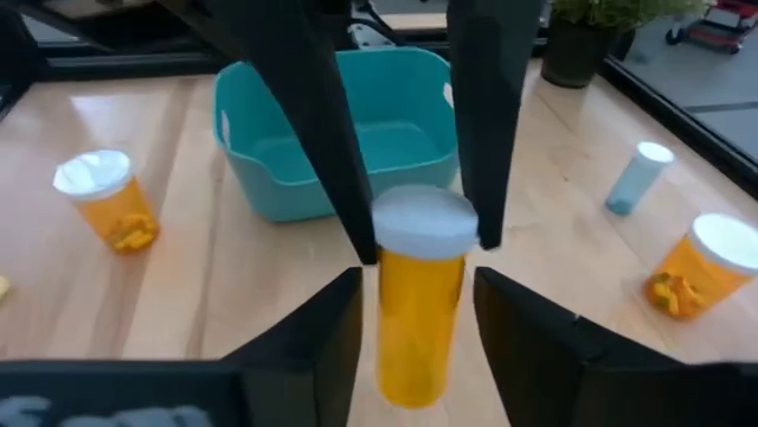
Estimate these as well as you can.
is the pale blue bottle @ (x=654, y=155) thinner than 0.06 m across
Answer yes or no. Yes.
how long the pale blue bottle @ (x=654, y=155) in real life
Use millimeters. Approximately 64 mm.
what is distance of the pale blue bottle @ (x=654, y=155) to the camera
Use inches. Approximately 12 in.
